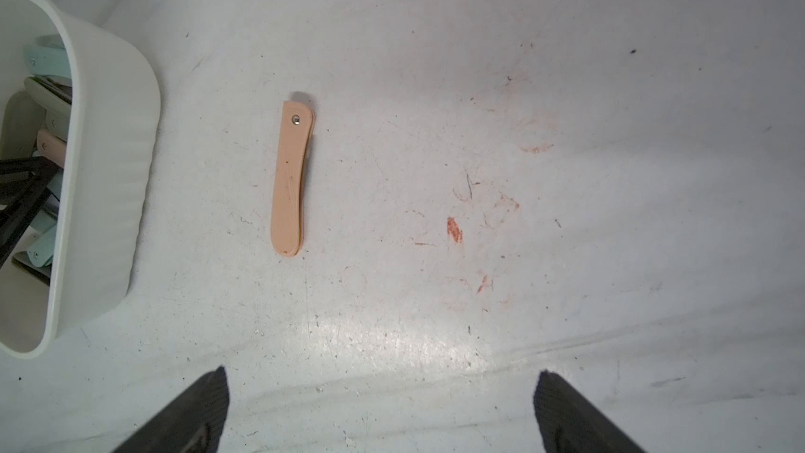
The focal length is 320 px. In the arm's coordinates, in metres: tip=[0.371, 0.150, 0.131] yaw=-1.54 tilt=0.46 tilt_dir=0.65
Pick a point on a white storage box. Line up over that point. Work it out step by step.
White storage box: pixel (115, 123)
Where the gripper would land: (431, 277)
Error right in the image ~ -0.205 m
Error up in the image ~ 0.091 m
Image right, in the arm's axes = (cos(yaw), sin(yaw)) = (cos(-1.54), sin(-1.54)) = (0.031, -1.000)
Image up, in the arm's axes = (-sin(yaw), cos(yaw)) = (1.000, 0.031)
Move = error right * image right + error up * image up = -0.205 * (0.031, -1.000) + 0.091 * (1.000, 0.031) = (0.085, 0.208) m
New position = tip + move = (0.371, 0.150) + (0.085, 0.208) = (0.456, 0.358) m
Length of the move = sqrt(0.085**2 + 0.208**2) = 0.225 m
Lined up before moving (within 0.02 m)? 0.225 >= 0.02, so no
